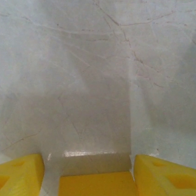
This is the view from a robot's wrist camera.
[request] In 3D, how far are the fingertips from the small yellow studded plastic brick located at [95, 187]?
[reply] approx. 0.01 m
